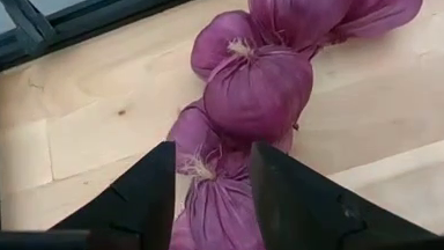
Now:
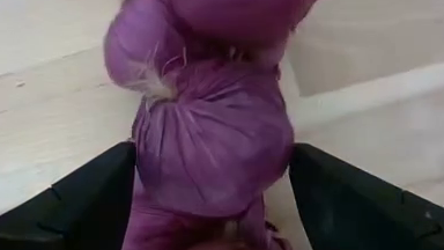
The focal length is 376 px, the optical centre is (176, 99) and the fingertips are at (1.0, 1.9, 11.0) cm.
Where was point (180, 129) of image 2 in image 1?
[217, 198]
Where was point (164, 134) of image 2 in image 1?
[207, 203]
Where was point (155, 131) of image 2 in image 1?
[201, 200]
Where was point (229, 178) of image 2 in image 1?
[251, 235]
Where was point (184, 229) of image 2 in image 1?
out of view
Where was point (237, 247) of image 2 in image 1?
out of view
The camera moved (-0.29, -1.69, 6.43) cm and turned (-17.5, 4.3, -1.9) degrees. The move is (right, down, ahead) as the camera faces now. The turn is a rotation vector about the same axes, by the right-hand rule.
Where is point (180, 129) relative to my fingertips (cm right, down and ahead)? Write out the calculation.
Match in image 1: (217, 198)
Lens distortion: small
With the camera's turn undone = (217, 198) rotated by (17.5, -4.3, 1.9) degrees = (186, 82)
Disparity in y = 82 − 129 = -47 px
Pixels from centre = 82 − 99 = -17 px
Depth = (focal length × move down − pixels from centre × move ahead) ÷ disparity = (376 × (-1.69) − (-17) × 6.43) ÷ (-47) = (-635.44 − (-109.31)) ÷ (-47) = -526.13 ÷ (-47) = 11.2 cm
Right of the camera = (x − centre x) × depth ÷ focal length = (180 − 176) × 11.2 ÷ 376 = 0.1 cm
Down from the camera = (y − centre y) × depth ÷ focal length = (129 − 99) × 11.2 ÷ 376 = 0.9 cm
Offset = (right, down, depth) − fingertips = (0.1, 0.9, 11.2) − (1.0, 1.9, 11.0) = (-0.9, -1.0, 0.2) cm
Between the fingers? maybe
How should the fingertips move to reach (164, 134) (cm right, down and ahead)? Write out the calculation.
Match in image 1: (207, 203)
Lens distortion: small
With the camera's turn undone = (207, 203) rotated by (17.5, -4.3, 1.9) degrees = (176, 86)
Disparity in y = 86 − 134 = -48 px
Pixels from centre = 86 − 99 = -13 px
Depth = (focal length × move down − pixels from centre × move ahead) ÷ disparity = (376 × (-1.69) − (-13) × 6.43) ÷ (-48) = (-635.44 − (-83.59)) ÷ (-48) = -551.85 ÷ (-48) = 11.5 cm
Right of the camera = (x − centre x) × depth ÷ focal length = (164 − 176) × 11.5 ÷ 376 = -0.4 cm
Down from the camera = (y − centre y) × depth ÷ focal length = (134 − 99) × 11.5 ÷ 376 = 1.1 cm
Offset = (right, down, depth) − fingertips = (-0.4, 1.1, 11.5) − (1.0, 1.9, 11.0) = (-1.4, -0.8, 0.5) cm
Between the fingers? maybe
